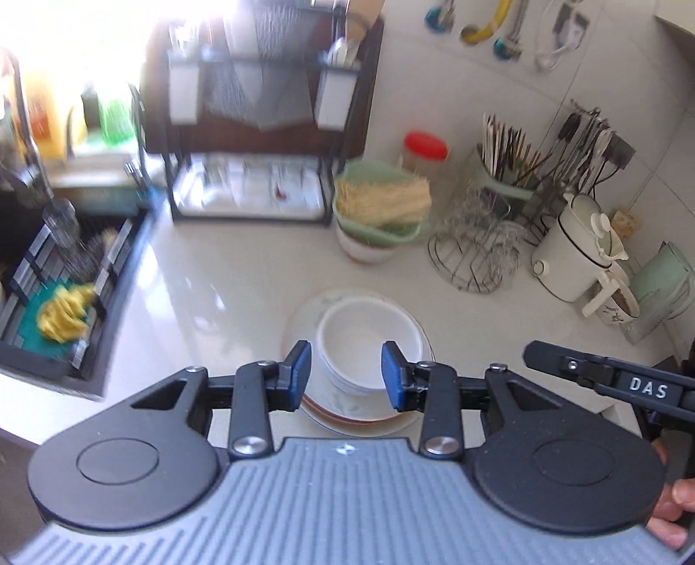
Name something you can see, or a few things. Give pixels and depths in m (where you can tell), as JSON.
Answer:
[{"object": "sink", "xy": [61, 274]}, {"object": "plates", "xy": [303, 330], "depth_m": 0.413}]

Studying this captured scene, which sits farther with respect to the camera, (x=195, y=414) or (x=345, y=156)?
(x=345, y=156)

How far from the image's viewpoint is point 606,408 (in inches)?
18.54

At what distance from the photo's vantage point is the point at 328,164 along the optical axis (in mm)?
568

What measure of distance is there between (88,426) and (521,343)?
611 mm

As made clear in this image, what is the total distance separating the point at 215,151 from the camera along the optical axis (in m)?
0.526

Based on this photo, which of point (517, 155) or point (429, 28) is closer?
point (429, 28)

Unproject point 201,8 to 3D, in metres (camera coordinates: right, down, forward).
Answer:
(-0.192, -0.348, 0.294)

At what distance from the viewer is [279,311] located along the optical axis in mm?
464

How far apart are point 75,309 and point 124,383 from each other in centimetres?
21.4

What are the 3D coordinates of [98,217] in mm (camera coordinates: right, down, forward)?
(-490, -108, 505)

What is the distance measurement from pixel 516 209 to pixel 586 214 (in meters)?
0.184

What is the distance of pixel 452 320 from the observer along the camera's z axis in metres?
0.530

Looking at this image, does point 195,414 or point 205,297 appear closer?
point 195,414

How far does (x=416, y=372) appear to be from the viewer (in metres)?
0.108

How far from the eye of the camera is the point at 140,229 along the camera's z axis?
0.508 m

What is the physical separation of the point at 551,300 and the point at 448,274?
27.4cm

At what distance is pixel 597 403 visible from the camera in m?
0.468
